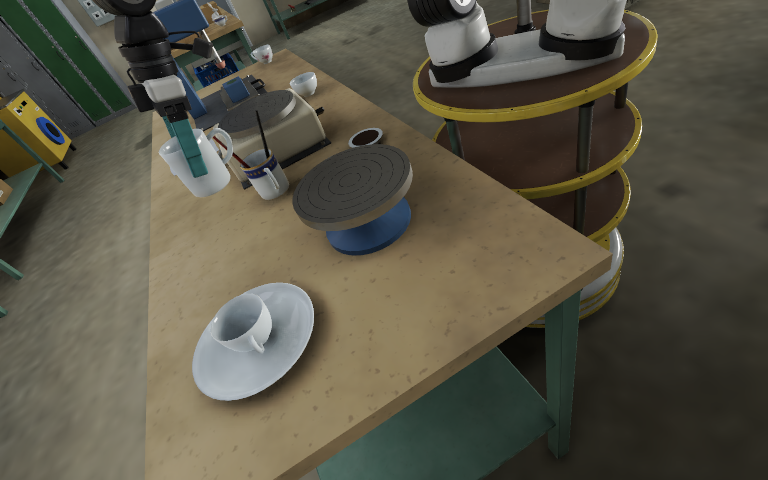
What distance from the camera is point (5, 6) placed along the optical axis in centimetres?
448.1

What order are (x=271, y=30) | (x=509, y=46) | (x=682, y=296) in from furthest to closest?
(x=271, y=30) → (x=682, y=296) → (x=509, y=46)

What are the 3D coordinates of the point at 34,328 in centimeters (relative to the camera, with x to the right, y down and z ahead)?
(-216.6, 54.8, 238.5)

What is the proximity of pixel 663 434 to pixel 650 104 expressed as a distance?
1.807 meters

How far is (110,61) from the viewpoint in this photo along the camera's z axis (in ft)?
18.066

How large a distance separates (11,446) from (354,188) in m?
2.251

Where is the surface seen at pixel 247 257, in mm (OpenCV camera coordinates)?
(-280, 36, 789)

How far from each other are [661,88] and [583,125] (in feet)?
6.146

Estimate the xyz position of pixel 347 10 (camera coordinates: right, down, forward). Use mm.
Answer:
(-564, -3543, 5941)

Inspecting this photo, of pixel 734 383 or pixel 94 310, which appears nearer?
pixel 734 383

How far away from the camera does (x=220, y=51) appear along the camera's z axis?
3.000 m

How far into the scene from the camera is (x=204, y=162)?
25.95 inches

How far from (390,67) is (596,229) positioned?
10.241 feet

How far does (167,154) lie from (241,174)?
363 millimetres

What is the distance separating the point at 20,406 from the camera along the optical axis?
1.935 m

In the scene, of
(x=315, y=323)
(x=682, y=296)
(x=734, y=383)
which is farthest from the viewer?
(x=682, y=296)

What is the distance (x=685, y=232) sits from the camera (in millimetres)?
1511

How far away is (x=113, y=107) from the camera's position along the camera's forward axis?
5432 millimetres

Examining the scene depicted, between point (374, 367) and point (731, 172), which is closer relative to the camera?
point (374, 367)

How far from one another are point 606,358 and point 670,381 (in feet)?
0.570

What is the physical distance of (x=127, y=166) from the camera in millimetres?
3946

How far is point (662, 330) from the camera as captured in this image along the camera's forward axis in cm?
128.0

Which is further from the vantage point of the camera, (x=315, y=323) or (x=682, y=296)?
(x=682, y=296)
